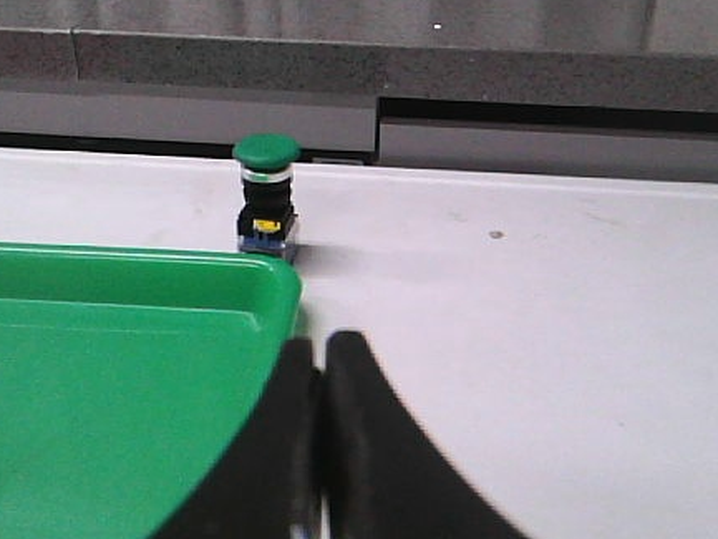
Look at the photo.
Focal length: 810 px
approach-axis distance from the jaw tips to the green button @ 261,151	333 mm
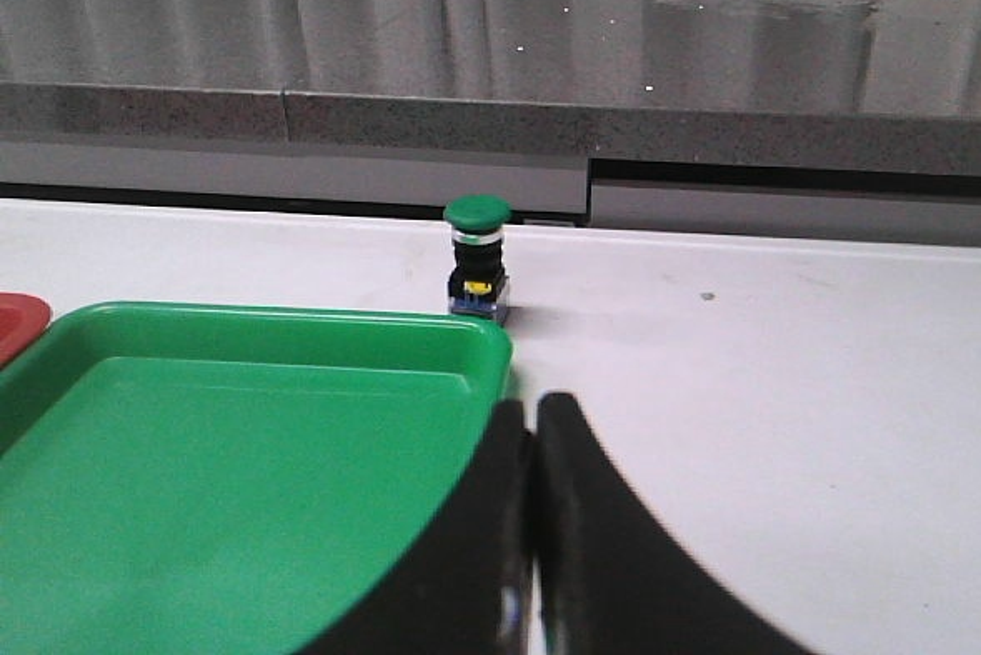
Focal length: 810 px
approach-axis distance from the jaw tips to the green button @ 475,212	334 mm
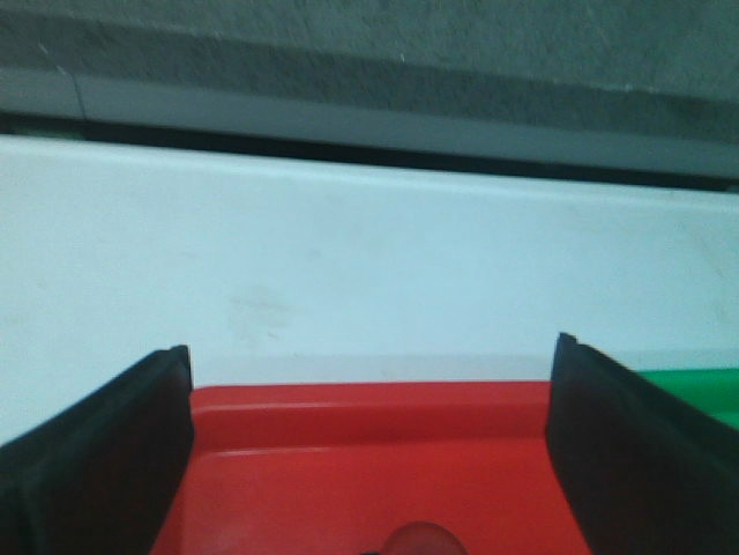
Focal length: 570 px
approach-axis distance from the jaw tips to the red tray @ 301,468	142 mm
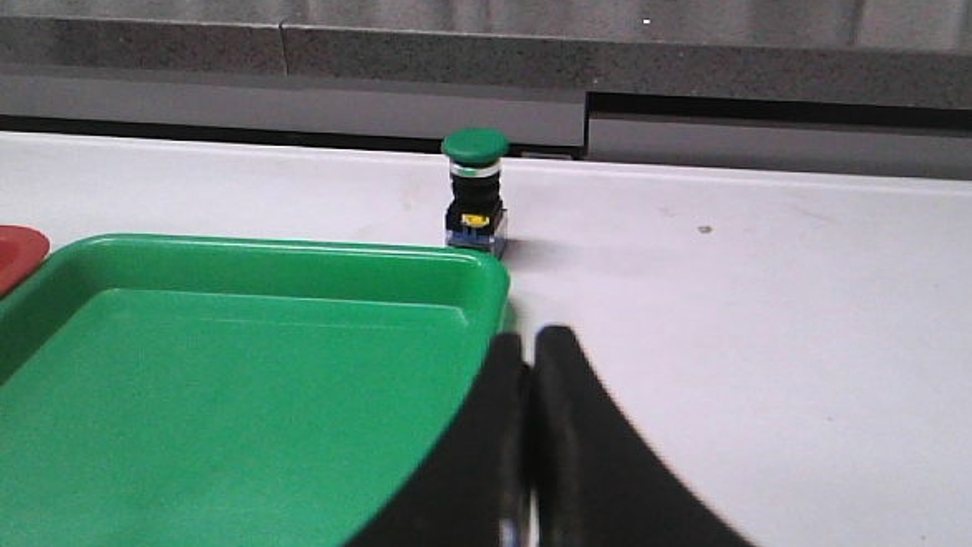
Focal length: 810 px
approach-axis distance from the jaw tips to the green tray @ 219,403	217 mm
